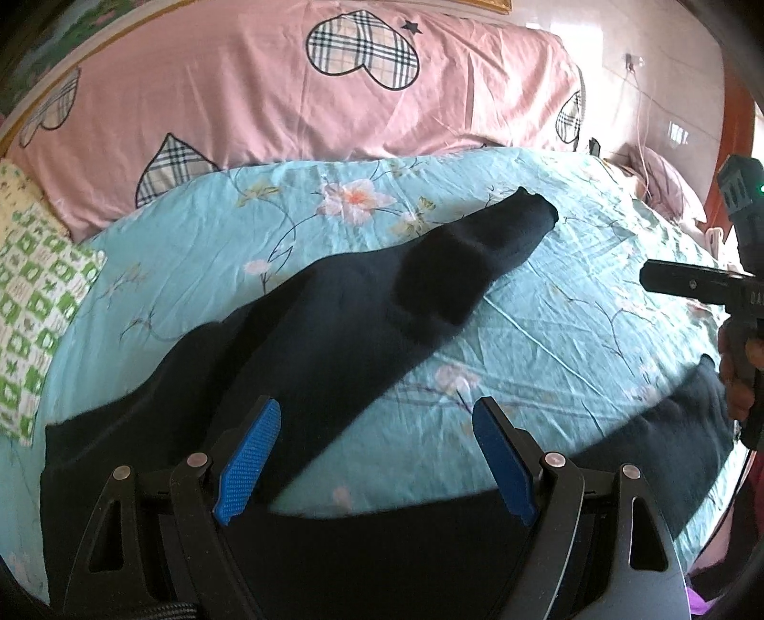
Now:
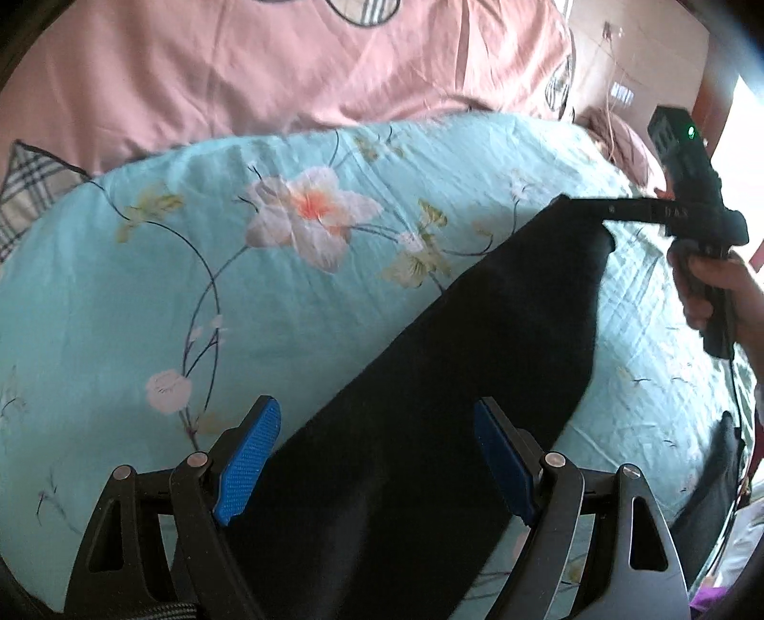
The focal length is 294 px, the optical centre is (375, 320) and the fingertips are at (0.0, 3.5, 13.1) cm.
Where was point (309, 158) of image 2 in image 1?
[358, 174]
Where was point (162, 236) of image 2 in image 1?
[266, 206]
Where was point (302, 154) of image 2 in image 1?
[354, 172]
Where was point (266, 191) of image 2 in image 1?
[330, 189]
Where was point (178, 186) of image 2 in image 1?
[278, 182]
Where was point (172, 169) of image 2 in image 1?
[275, 173]
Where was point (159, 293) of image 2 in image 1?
[262, 230]
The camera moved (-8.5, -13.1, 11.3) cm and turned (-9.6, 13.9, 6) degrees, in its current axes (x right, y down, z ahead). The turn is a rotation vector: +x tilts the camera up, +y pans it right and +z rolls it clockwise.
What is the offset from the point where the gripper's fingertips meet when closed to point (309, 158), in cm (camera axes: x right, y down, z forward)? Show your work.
Match in image 1: (358, 174)
Lens distortion: too large to triangulate
Estimated depth ≈ 24.0 cm
Right of the camera ≈ -6.1 cm
Down from the camera ≈ -15.1 cm
From the fingertips = (right, down, depth) - fingertips = (-6.1, -15.1, 24.0) - (0.0, 3.5, 13.1) = (-6.1, -18.6, 10.9) cm
Is that point where the fingertips would close? no
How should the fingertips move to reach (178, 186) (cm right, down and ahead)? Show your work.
Match in image 1: (278, 182)
Lens distortion: significant, but it mostly cancels in the depth
Without the rotation = (278, 182) rotated by (9.6, -13.9, -6) degrees = (152, 109)
Disparity in y = 109 - 186 = -77 px
Pixels from centre = 109 - 320 = -211 px
Depth = (focal length · move down - pixels from centre · move ahead) / disparity = (294 · (-13.1) - (-211) · 11.3) / (-77) = (-3851.4 - (-2384.3)) / (-77) = -1467.1 / (-77) = 19.1 cm
Right of the camera ≈ -16.8 cm
Down from the camera ≈ -11.5 cm
From the fingertips = (right, down, depth) - fingertips = (-16.8, -11.5, 19.1) - (0.0, 3.5, 13.1) = (-16.8, -15.0, 6.0) cm
Is that point where the fingertips would close? no
